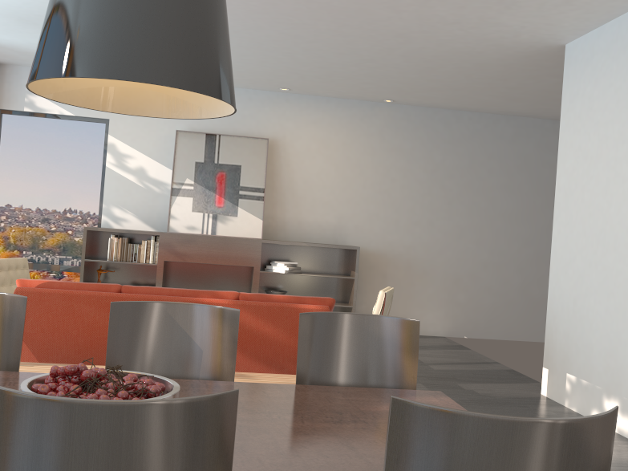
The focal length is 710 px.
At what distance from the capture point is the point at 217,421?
130 cm

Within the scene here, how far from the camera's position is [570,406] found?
5.86 m

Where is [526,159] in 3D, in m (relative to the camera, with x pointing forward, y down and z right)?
(10.01, -1.07, 3.00)

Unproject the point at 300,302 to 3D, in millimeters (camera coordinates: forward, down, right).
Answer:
(4775, 451, -91)

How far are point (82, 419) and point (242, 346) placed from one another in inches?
140

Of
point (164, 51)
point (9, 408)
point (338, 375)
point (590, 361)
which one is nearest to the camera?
point (9, 408)

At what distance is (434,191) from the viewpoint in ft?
32.2

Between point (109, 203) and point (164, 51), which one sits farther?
point (109, 203)

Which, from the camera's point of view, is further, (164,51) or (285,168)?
(285,168)

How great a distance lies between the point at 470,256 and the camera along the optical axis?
32.5 ft

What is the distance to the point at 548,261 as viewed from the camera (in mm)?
10067

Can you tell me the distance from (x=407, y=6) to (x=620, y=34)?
1.66 meters

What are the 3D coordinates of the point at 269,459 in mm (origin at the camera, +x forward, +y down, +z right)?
(1744, 546, -108)

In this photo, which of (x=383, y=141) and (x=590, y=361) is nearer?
(x=590, y=361)

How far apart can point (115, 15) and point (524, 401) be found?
5213 mm

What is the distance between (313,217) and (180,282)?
79.6 inches

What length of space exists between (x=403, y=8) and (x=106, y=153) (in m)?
5.00

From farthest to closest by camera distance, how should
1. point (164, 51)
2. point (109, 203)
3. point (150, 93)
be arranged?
1. point (109, 203)
2. point (150, 93)
3. point (164, 51)

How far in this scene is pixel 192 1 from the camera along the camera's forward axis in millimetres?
1815

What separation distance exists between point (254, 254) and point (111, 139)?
96.5 inches

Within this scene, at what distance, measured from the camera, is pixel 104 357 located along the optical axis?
181 inches

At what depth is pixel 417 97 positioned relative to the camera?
9.19 meters

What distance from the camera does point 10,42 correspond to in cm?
788
